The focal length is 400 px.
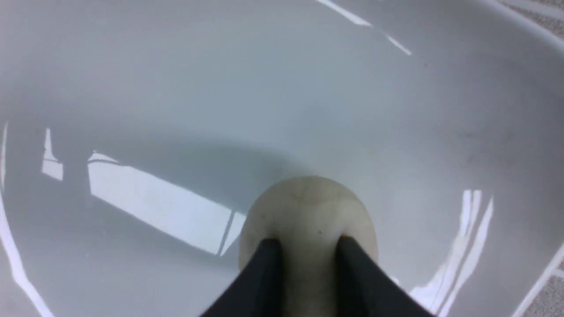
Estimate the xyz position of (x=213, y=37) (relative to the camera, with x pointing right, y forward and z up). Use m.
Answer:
(-0.029, 0.151, 0.048)

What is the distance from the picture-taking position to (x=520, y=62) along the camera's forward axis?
136 mm

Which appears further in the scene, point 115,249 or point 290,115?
point 115,249

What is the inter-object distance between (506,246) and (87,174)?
0.182 meters

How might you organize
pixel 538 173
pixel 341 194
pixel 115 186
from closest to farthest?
pixel 341 194, pixel 538 173, pixel 115 186

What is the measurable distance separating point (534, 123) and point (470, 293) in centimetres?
7.3

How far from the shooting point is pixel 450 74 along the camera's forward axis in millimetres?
136

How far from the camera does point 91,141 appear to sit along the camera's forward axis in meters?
0.178

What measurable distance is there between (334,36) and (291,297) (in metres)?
0.089

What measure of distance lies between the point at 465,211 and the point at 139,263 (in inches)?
5.83

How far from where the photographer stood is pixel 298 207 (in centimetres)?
11.8

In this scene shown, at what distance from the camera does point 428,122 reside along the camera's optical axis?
144 mm

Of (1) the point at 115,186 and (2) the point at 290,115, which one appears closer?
(2) the point at 290,115

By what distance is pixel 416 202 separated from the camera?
0.505 ft

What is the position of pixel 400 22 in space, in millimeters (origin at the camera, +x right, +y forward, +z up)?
(36, 131, 47)

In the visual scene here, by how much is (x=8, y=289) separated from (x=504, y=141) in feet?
0.804

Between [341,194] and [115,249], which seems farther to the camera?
[115,249]

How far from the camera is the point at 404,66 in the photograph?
0.139m

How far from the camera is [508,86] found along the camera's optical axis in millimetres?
137

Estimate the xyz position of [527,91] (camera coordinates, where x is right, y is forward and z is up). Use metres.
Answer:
(0.082, 0.139, 0.026)

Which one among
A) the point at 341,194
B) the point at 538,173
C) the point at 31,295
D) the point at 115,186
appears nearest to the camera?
the point at 341,194

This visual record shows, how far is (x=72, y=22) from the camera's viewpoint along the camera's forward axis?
160 millimetres
